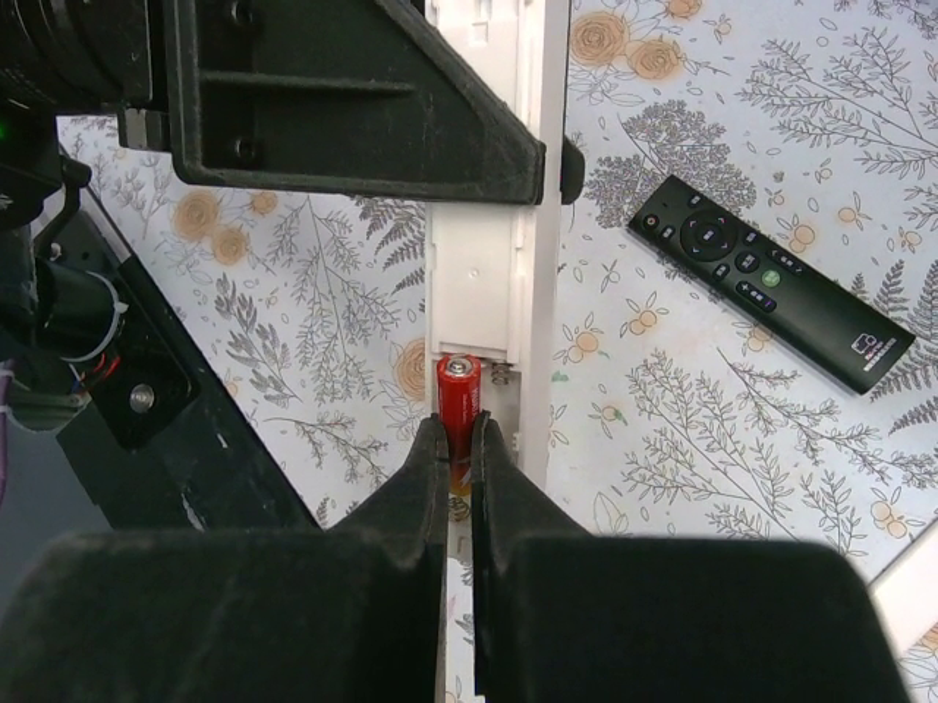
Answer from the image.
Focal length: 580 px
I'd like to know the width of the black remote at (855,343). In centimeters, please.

approx. 3.7 cm

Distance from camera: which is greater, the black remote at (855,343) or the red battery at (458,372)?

the black remote

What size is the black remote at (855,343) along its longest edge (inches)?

approx. 5.9 in

